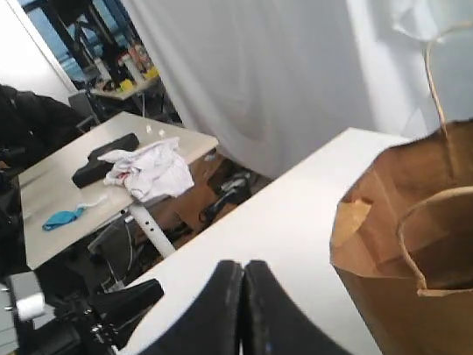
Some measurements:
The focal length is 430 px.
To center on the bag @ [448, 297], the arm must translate right.
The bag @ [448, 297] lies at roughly 244 mm from the camera.
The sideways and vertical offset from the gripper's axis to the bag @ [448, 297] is 118 mm to the right and 66 mm down.
